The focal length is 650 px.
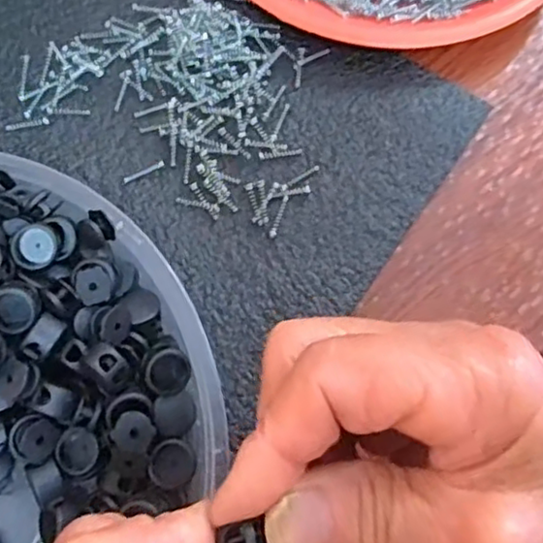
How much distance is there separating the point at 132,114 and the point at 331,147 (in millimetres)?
93

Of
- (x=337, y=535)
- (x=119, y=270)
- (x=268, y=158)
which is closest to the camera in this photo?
(x=337, y=535)

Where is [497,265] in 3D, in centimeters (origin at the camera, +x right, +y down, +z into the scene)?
(10.0, -0.4, 29.7)

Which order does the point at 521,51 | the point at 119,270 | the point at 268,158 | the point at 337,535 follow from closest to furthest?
the point at 337,535 → the point at 119,270 → the point at 268,158 → the point at 521,51

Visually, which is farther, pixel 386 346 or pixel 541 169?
pixel 541 169

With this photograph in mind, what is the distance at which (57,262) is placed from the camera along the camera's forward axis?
0.248 m

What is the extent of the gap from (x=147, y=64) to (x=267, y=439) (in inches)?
7.86

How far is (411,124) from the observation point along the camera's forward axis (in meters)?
0.294

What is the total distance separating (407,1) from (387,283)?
0.135m

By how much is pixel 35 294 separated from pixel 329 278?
11.9 centimetres

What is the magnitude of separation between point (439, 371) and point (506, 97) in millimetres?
211

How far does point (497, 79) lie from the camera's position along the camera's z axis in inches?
12.53

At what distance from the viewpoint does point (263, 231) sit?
28.2 centimetres

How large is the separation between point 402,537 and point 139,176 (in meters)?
0.186

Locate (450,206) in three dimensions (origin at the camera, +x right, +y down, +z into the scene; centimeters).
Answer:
(8.2, -3.1, 30.3)

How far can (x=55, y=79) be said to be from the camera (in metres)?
0.293

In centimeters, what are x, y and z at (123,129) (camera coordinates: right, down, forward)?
(-6.9, -6.6, 29.2)

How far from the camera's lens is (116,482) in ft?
0.798

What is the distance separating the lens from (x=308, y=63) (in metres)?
0.300

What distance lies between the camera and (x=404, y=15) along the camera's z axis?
11.76 inches

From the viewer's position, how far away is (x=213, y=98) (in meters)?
0.291

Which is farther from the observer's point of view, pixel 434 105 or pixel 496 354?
pixel 434 105

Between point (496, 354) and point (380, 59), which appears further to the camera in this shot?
point (380, 59)
